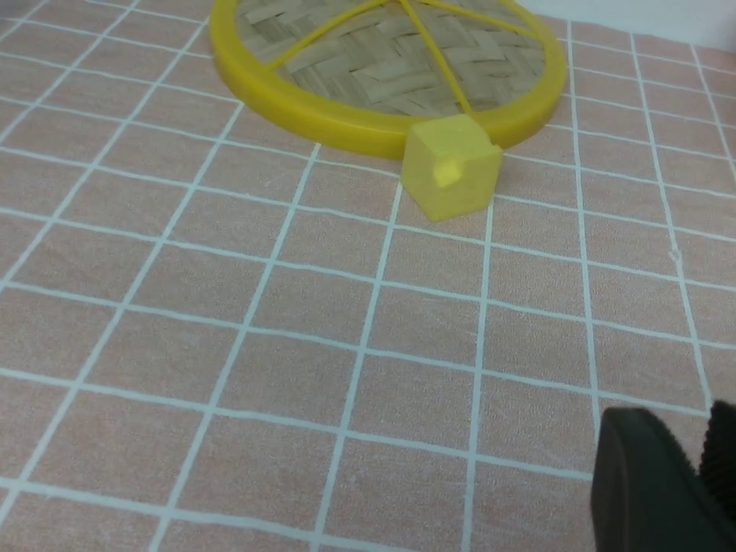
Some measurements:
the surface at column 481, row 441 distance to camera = 266 mm
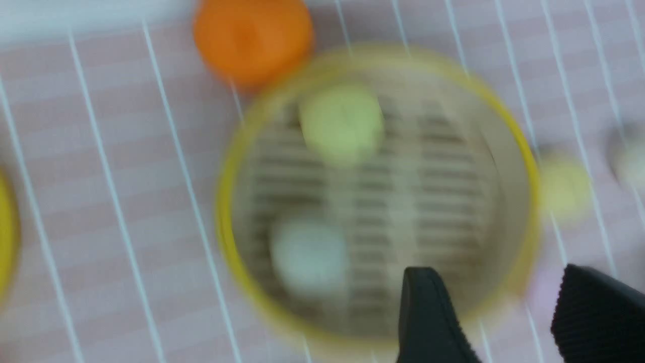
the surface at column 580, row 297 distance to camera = 107 mm
